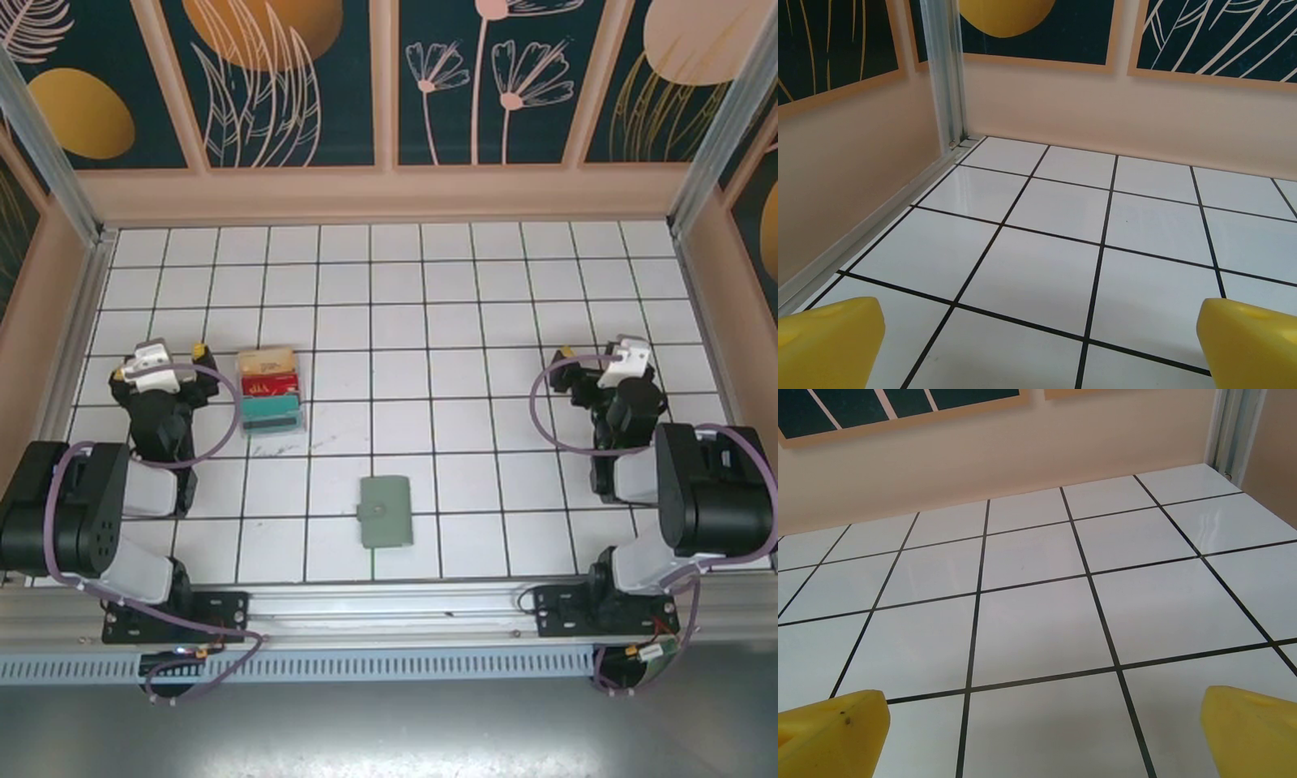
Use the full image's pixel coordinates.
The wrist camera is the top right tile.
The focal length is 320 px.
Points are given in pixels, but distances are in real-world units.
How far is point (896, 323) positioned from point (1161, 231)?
247 millimetres

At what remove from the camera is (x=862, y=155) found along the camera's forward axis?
35.7cm

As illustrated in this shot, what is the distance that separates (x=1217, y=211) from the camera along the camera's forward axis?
0.349 meters

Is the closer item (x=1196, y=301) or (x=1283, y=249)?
(x=1196, y=301)

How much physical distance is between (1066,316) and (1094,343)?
27mm

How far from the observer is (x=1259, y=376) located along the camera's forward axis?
0.070m

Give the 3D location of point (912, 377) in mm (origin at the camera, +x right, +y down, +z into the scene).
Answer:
(-75, 110, 193)

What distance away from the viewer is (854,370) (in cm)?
8.2

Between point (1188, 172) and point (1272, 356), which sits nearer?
point (1272, 356)

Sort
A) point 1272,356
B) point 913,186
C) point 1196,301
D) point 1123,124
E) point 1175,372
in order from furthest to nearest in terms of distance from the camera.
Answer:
1. point 1123,124
2. point 913,186
3. point 1196,301
4. point 1175,372
5. point 1272,356

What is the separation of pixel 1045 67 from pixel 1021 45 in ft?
0.152

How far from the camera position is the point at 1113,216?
0.337 metres

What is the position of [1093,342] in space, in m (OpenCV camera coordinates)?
(0.039, 0.099, 0.216)

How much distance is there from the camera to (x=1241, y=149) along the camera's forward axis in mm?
439

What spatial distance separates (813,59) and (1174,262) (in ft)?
1.246

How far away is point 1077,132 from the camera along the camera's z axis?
497mm

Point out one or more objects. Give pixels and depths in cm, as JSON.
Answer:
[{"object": "aluminium post", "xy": [944, 72], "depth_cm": 47.7}]

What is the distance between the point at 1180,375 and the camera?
0.198 meters
